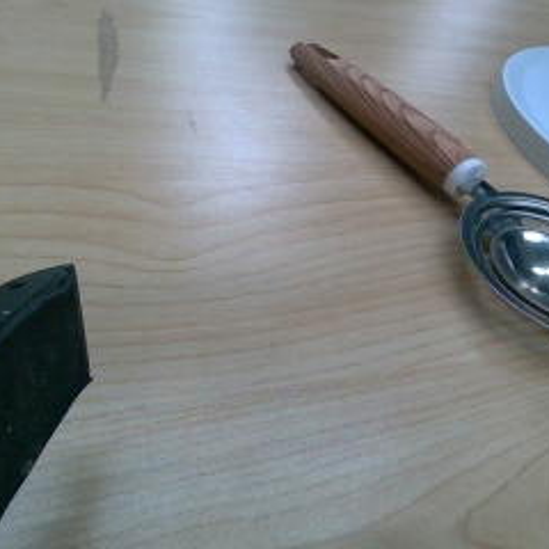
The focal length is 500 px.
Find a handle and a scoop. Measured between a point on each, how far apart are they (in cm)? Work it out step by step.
Handle: at (415, 138), depth ≈ 20.3 cm
Scoop: at (540, 248), depth ≈ 17.7 cm
Gap across the image ≈ 6.0 cm
Depth gap = 20.3 - 17.7 = 2.6 cm
Straight-line distance = sqrt(gap across the image^2 + depth gap^2) = sqrt(6.0^2 + 2.6^2) = 6.5 cm
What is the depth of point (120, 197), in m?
0.17
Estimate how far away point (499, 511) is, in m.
0.12
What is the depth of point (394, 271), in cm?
17.1
